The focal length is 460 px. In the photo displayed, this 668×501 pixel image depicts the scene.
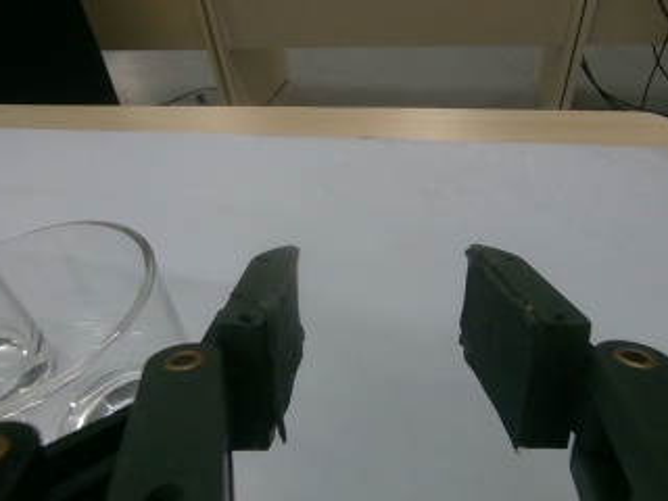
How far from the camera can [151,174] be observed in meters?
0.35

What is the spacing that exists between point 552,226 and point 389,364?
132 mm

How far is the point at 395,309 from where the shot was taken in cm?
22.3

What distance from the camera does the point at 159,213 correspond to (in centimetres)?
30.7

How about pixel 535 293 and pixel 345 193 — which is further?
pixel 345 193

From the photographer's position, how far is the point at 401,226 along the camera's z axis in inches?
10.65

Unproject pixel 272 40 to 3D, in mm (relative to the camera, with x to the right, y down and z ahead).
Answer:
(-215, -735, 1591)

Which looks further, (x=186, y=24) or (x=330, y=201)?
(x=186, y=24)

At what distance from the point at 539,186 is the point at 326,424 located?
0.20 meters

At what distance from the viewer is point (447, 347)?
204mm

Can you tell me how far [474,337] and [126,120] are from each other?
0.48 meters

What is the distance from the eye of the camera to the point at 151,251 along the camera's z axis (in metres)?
0.14

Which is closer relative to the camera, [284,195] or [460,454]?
[460,454]

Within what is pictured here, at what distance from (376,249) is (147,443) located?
0.21 metres

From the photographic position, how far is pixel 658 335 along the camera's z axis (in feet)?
0.64

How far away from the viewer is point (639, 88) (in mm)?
1757

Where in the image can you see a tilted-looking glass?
(26, 314)

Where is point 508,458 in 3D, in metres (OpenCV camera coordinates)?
(0.064, 0.077, 0.165)
